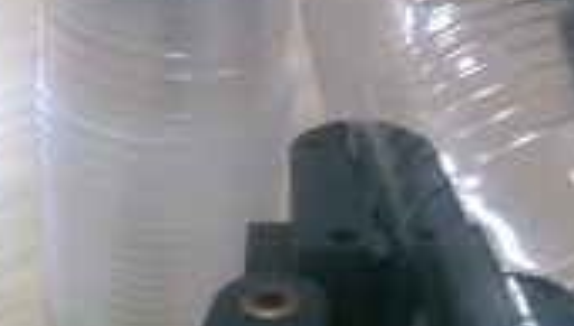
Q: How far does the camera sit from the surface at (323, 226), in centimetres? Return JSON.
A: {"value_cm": 8.4}
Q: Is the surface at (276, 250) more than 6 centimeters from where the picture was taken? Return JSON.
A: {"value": true}
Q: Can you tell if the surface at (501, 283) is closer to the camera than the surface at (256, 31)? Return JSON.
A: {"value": true}
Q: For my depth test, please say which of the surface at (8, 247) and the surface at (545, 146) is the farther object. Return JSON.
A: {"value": "surface at (8, 247)"}
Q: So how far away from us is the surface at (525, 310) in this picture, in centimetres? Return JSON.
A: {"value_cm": 6.9}
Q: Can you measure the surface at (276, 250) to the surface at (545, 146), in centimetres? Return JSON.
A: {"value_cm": 3.4}
